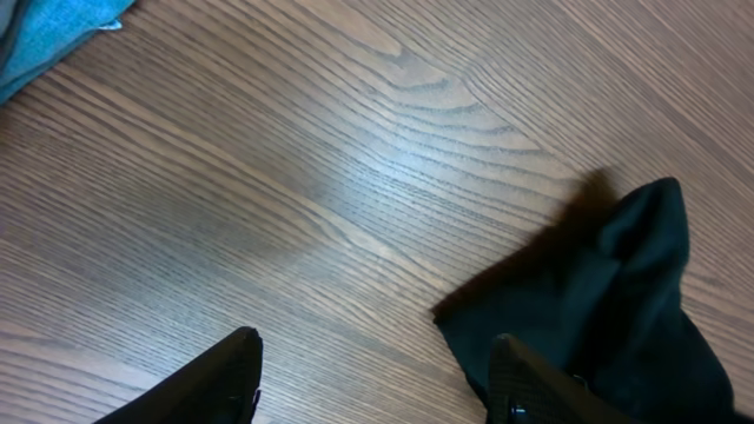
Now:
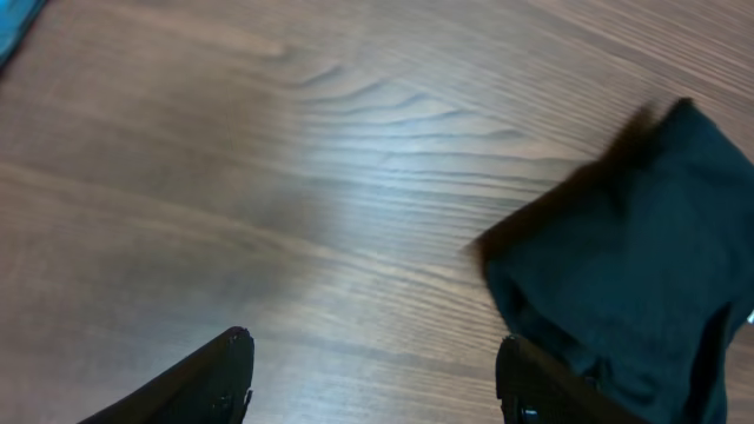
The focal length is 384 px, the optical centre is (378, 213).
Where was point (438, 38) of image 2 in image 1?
[541, 78]
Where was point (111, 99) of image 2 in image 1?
[231, 54]
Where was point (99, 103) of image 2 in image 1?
[219, 55]
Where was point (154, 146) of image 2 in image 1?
[258, 110]
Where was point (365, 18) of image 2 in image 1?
[482, 41]
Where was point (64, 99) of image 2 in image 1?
[187, 43]
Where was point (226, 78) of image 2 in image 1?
[342, 63]
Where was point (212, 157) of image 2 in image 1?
[308, 134]
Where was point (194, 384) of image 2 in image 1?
on the gripper
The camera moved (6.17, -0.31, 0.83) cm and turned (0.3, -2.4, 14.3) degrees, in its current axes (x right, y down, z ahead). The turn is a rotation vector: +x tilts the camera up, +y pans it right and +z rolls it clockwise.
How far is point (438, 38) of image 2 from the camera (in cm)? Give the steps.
In image 1: (541, 78)
Lens distortion: small
Without the rotation = (541, 78) rotated by (-0.3, 2.4, -14.3) degrees = (521, 39)
Disparity in x = 521 - 438 = 83 px
Pixels from centre = 521 - 378 = 143 px
Depth = (focal length * move right - pixels from centre * move ahead) / disparity = (384 * 6.17 - 143 * 0.83) / 83 = (2369.28 - 118.69) / 83 = 2250.59 / 83 = 27.1 cm
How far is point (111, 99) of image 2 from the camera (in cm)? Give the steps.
In image 1: (231, 54)
Lens distortion: small
Without the rotation = (231, 54) rotated by (-0.3, 2.4, -14.3) degrees = (216, 97)
Disparity in x = 216 - 111 = 105 px
Pixels from centre = 216 - 378 = -162 px
Depth = (focal length * move right - pixels from centre * move ahead) / disparity = (384 * 6.17 - (-162) * 0.83) / 105 = (2369.28 - (-134.46)) / 105 = 2503.74 / 105 = 23.8 cm
